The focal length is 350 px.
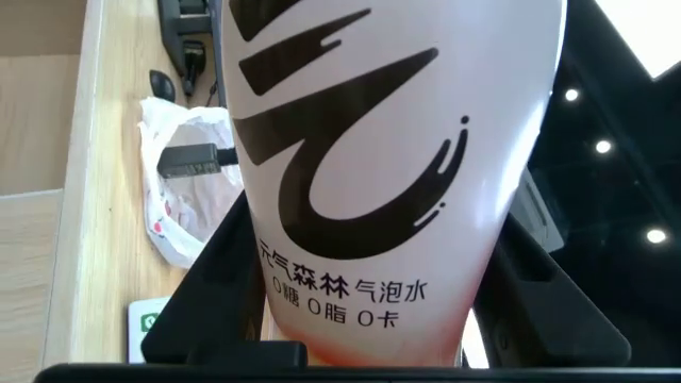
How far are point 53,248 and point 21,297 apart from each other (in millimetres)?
43

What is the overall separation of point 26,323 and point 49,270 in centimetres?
4.2

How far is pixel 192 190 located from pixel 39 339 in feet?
1.71

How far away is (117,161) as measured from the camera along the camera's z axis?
0.45m

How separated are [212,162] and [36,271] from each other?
37.6 centimetres

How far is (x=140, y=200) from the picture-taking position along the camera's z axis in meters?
0.51

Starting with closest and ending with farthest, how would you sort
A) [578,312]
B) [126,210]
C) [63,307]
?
[578,312] → [63,307] → [126,210]

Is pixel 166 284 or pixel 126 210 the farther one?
pixel 166 284

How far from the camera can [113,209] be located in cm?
41.8

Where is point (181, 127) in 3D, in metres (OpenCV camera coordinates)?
(-0.294, -0.123, 0.653)

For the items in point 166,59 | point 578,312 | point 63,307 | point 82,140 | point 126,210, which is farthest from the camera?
point 166,59

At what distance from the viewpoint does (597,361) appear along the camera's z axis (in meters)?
0.06

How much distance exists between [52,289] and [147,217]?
0.720ft

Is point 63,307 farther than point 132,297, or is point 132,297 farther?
point 132,297

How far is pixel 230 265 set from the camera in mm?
86

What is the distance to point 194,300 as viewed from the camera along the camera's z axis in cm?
7.7

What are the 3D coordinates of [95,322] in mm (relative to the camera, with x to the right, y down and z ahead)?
(-236, 127, 336)

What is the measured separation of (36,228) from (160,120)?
27.8 centimetres

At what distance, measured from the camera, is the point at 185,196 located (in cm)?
76.1

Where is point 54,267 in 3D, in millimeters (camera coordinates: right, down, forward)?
(-242, 64, 296)

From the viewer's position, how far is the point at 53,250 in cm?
30.0

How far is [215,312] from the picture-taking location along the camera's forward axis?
7.4 cm

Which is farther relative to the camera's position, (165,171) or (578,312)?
(165,171)
